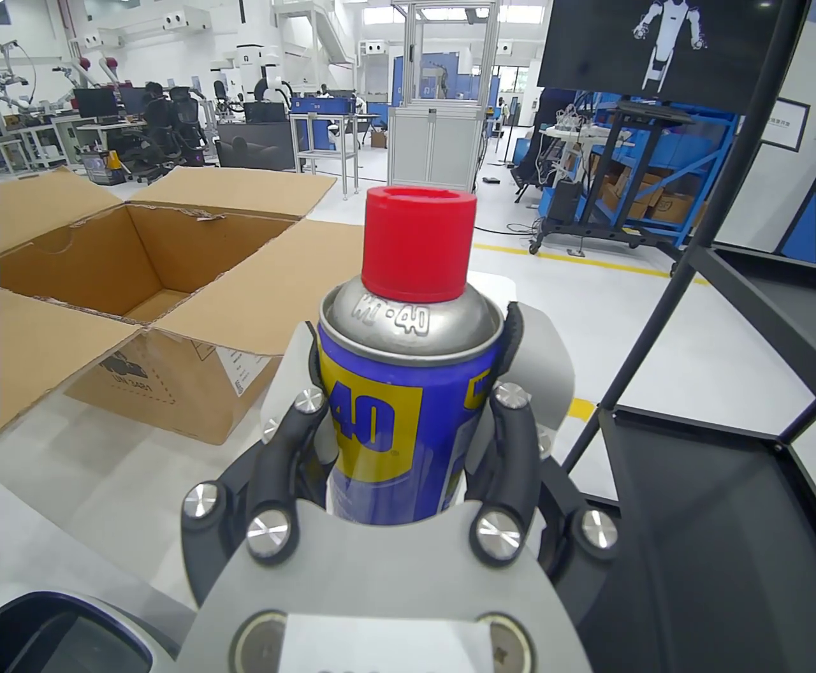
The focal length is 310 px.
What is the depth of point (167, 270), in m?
0.48
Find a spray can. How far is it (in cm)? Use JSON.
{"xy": [409, 340], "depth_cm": 8.5}
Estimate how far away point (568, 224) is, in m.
2.31
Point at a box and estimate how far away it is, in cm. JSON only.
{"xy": [117, 283], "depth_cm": 44.3}
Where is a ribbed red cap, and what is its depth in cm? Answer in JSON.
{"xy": [417, 230], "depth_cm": 8.1}
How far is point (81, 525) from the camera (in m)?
0.24
